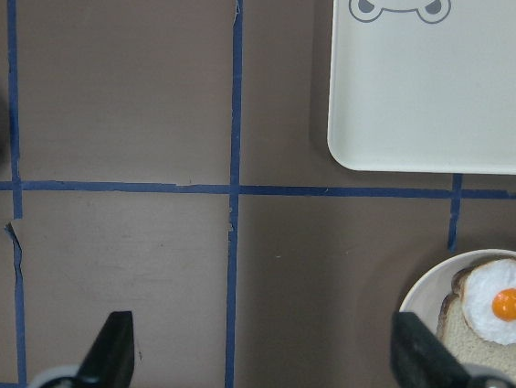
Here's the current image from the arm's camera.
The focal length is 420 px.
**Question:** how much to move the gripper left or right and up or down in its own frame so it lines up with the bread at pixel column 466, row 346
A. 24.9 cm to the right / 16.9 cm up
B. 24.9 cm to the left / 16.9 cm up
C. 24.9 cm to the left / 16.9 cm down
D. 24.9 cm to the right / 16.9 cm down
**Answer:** D

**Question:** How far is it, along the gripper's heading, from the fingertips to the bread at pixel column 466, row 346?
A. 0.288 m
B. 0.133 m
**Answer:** A

